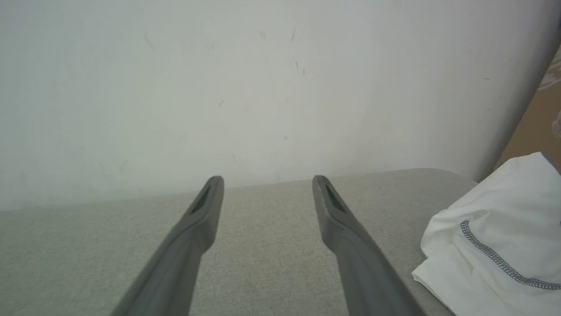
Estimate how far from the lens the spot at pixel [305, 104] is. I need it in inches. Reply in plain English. Looking through the camera, the spot at pixel [305, 104] is about 22.0 in away.
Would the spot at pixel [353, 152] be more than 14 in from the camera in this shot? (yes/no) yes
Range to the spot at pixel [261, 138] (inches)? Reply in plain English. The spot at pixel [261, 138] lies at roughly 22.0 in from the camera.
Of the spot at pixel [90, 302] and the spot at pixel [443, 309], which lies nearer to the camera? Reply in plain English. Depth-wise, of the spot at pixel [90, 302] and the spot at pixel [443, 309], the nearer is the spot at pixel [90, 302].
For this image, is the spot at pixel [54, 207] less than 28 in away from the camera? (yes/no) yes
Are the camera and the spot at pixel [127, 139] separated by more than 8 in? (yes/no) yes
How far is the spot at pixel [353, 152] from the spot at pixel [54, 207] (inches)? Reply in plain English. From the spot at pixel [353, 152] to the spot at pixel [54, 207] it is 26.1 in.
